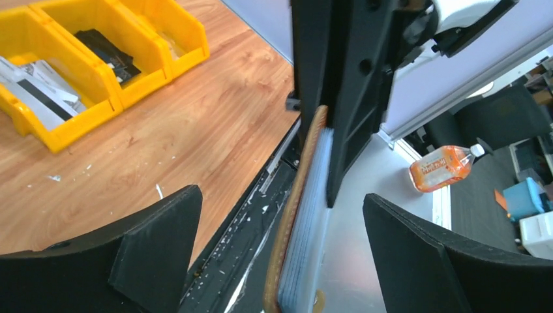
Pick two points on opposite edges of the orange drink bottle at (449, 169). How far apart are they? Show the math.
Actual size ≈ 10.6 cm
Edge pixels: (440, 147), (454, 182)
Apparent size = √((454 - 440)² + (182 - 147)²) = 38 px
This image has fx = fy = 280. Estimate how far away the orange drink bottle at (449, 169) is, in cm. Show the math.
Depth = focal length · actual size / apparent size = 280 · 10.6 / 38 = 78.1 cm
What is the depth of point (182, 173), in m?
0.487
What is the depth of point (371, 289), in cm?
58.9
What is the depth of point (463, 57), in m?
0.715
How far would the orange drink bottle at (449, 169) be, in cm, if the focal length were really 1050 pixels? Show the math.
Depth = focal length · actual size / apparent size = 1050 · 10.6 / 38 = 292.9 cm
